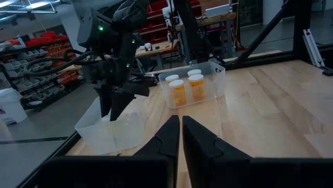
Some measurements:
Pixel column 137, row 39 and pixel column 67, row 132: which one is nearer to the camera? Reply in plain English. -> Out of pixel column 137, row 39 and pixel column 67, row 132, closest to the camera is pixel column 137, row 39.
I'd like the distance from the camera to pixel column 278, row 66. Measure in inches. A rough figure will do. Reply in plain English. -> The picture puts pixel column 278, row 66 at a depth of 26 inches.
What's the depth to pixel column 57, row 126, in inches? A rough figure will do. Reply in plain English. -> Looking through the camera, pixel column 57, row 126 is about 104 inches away.
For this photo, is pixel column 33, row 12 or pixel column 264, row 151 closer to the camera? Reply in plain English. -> When pixel column 33, row 12 and pixel column 264, row 151 are compared by distance to the camera, the closer is pixel column 264, row 151.
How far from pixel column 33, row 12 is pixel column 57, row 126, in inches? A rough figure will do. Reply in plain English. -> The actual distance between pixel column 57, row 126 and pixel column 33, row 12 is close to 159 inches.
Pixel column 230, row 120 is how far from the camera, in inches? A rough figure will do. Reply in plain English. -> Pixel column 230, row 120 lies at roughly 16 inches from the camera.
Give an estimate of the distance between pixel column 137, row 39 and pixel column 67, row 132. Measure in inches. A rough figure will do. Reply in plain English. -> The distance of pixel column 137, row 39 from pixel column 67, row 132 is about 98 inches.
